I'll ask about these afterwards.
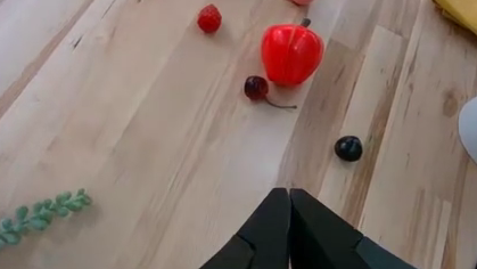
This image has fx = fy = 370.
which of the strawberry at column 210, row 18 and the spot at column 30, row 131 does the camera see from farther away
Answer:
Looks like the strawberry at column 210, row 18.
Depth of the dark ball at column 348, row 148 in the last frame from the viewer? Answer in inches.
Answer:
Approximately 13.0 inches.
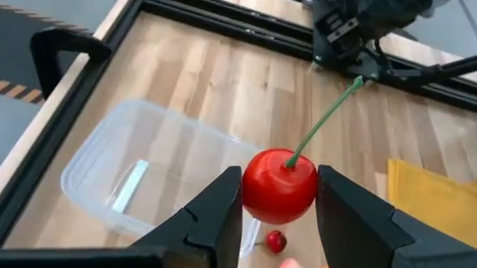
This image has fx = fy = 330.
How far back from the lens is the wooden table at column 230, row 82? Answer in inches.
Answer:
It's 20.1 inches away.
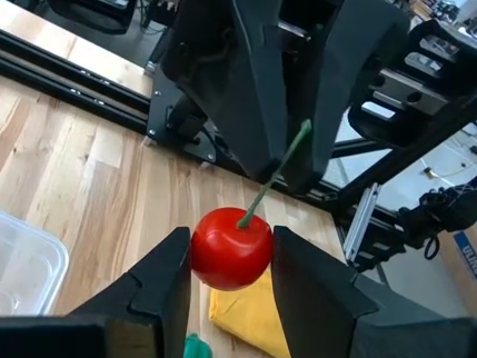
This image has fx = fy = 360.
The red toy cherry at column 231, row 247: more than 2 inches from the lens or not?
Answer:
Yes.
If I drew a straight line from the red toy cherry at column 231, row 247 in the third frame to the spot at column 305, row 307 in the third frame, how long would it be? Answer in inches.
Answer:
Somewhere around 1.0 inches.
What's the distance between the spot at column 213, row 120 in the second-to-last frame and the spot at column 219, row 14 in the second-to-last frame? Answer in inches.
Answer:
The distance is about 9.4 inches.
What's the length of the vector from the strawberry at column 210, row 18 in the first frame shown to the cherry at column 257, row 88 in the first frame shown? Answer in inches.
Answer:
3.2 inches or so.
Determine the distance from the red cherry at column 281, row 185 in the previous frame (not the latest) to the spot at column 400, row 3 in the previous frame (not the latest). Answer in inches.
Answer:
That's roughly 15.0 inches.
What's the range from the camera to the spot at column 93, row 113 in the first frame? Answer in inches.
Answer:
12.6 inches, roughly.
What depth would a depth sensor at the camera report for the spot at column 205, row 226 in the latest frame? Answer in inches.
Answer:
That's 4.0 inches.
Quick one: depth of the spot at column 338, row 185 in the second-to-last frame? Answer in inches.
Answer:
Roughly 3.5 inches.
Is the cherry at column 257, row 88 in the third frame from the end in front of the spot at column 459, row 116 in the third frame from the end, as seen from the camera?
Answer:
Yes.
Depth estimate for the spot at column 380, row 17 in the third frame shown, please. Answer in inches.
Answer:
Depth: 5.4 inches.
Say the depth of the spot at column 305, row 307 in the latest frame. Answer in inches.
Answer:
The depth is 3.1 inches.
